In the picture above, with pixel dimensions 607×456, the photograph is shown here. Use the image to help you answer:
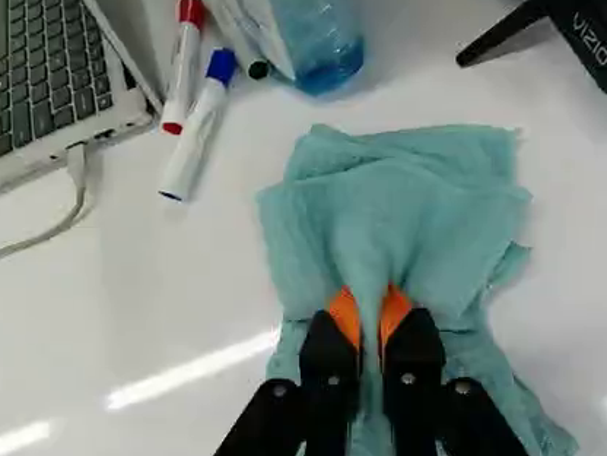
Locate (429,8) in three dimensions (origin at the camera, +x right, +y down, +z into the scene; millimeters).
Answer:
(96, -167, 257)

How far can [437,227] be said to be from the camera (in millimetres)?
180

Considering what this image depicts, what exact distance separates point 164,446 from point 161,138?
8.16 inches

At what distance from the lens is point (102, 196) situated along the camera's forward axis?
0.282 metres

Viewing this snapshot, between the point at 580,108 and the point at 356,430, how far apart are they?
0.235m

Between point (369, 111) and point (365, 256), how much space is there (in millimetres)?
123

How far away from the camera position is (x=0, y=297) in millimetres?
278

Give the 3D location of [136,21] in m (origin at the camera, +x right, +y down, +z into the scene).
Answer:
(-0.133, -0.168, 0.317)

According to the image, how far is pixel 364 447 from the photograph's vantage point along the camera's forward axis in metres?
0.145

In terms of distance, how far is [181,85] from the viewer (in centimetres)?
27.7

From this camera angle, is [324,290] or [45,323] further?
[45,323]

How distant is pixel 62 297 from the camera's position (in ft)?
0.864

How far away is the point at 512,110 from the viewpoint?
0.215 meters

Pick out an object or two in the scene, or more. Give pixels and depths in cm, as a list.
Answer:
- red marker (186, 65): 28.4 cm
- blue marker (200, 124): 26.6 cm
- open laptop (48, 38): 33.4 cm
- teal-green towel (397, 205): 18.0 cm

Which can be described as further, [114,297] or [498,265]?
[114,297]

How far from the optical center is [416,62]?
0.246m

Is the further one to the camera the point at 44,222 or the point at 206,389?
the point at 44,222

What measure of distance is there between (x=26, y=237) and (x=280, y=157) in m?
0.195
